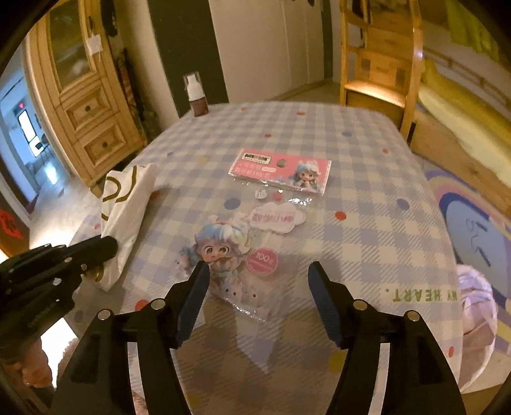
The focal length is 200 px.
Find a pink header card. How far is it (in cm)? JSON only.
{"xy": [281, 170], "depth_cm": 19.5}
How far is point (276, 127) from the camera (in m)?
0.27
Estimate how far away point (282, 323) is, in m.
0.10
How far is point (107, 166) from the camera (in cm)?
85.8
